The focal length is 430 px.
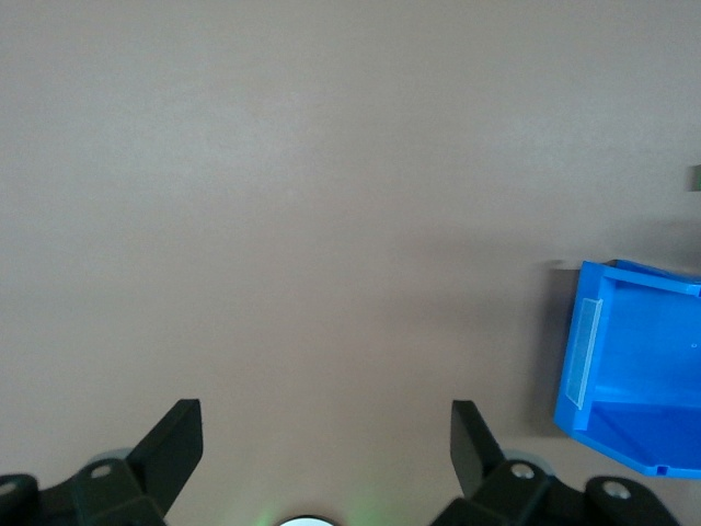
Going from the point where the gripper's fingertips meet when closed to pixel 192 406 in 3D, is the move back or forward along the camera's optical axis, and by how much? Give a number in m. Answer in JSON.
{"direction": "back", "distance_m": 0.022}

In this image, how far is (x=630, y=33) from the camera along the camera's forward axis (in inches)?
21.61

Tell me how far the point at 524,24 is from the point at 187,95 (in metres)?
0.456

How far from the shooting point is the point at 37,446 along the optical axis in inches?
26.64

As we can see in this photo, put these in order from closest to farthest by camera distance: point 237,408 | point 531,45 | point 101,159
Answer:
point 531,45, point 101,159, point 237,408

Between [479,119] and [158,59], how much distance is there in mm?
439

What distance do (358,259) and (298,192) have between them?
127 millimetres

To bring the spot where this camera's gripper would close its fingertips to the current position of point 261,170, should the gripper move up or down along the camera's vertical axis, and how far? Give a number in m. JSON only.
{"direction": "up", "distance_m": 0.197}

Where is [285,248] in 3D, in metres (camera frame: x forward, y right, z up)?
(0.610, -0.098, 0.028)

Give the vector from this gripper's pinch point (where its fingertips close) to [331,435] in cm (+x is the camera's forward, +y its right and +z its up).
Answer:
(50.0, -2.5, -20.1)

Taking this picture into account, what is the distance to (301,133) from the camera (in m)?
0.580

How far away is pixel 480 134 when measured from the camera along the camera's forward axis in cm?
57.6

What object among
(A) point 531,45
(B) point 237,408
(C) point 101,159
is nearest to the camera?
(A) point 531,45

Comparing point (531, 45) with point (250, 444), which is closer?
point (531, 45)

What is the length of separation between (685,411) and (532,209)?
395 mm

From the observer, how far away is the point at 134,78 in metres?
0.569

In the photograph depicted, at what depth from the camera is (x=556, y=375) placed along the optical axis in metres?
0.641

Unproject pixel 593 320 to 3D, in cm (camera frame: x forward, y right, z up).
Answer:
(55.9, 31.7, -7.0)

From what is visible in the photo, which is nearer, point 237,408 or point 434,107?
point 434,107

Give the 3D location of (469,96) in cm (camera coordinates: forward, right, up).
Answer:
(56.7, 15.5, 22.9)

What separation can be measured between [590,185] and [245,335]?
0.539m

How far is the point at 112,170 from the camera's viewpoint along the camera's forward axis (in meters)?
0.593

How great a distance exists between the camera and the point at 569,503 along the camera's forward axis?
100 millimetres

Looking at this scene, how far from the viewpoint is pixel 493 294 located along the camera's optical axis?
618 millimetres

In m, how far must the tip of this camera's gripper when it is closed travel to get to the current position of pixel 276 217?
0.468

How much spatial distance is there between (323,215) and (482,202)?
223 millimetres
